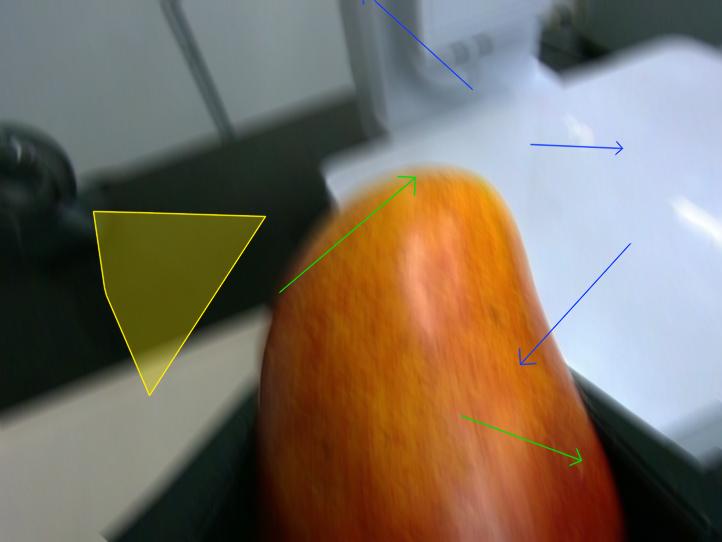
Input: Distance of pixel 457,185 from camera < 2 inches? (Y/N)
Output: N
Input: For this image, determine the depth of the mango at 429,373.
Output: ~2.6 inches
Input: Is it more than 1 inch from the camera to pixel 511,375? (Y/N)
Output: Y
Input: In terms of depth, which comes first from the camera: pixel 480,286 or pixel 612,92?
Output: pixel 480,286
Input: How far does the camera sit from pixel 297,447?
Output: ~2.6 inches
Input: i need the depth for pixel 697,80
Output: ~14.4 inches
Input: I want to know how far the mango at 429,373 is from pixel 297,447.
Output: ~0.9 inches
